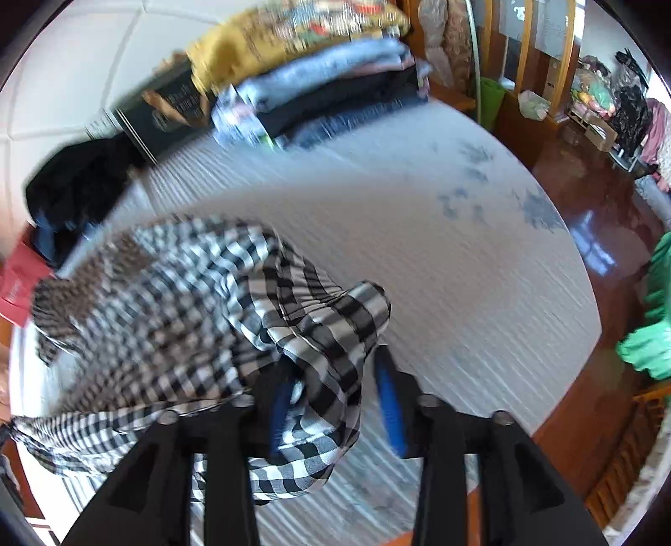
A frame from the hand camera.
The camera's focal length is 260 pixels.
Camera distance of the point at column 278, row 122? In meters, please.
Somewhere near 0.258 meters.
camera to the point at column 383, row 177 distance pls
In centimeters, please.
27.1 centimeters or so.
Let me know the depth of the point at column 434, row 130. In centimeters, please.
Its depth is about 30.1 centimeters.
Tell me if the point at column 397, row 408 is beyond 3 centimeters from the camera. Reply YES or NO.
YES.
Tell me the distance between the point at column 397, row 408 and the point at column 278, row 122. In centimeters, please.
Around 30.6 centimeters.
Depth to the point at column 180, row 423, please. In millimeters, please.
Roughly 64 millimeters from the viewpoint.
